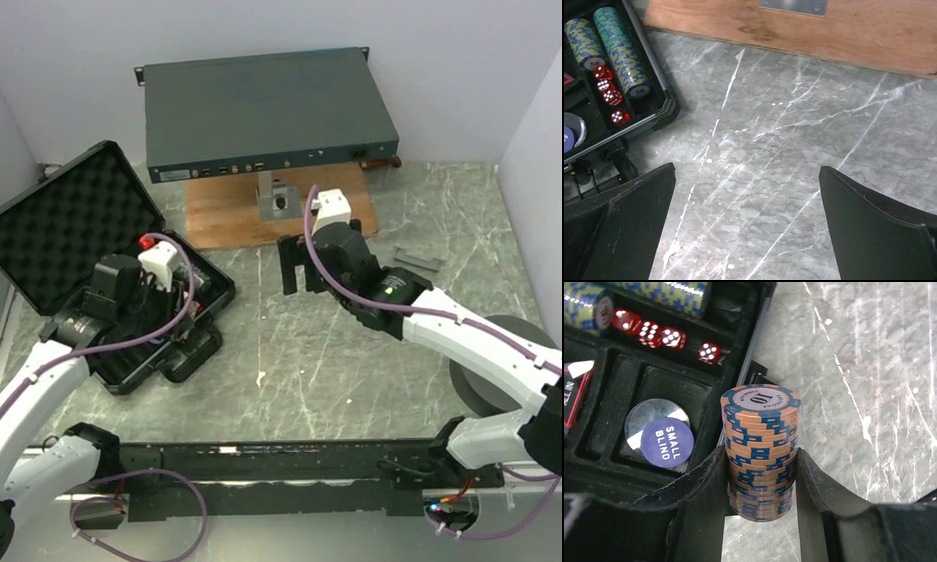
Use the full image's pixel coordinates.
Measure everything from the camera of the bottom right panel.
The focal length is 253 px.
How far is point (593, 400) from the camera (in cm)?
22.4
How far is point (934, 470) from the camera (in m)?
0.333
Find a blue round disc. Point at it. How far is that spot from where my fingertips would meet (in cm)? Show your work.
Where the fingertips would meet: pixel (765, 453), depth ≈ 14.9 cm
Blue round disc: pixel (667, 442), depth ≈ 23.5 cm
Ahead = object depth - fingertip depth = 23.5 - 14.9 = 8.6 cm
Right of the fingertips ≈ -9.5 cm
Down from the fingertips ≈ 0.0 cm
Straight-line distance = √(ahead² + right² + down²) = √(8.6² + (-9.5)² + 0.0²) = 12.8 cm
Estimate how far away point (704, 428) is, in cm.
22.9
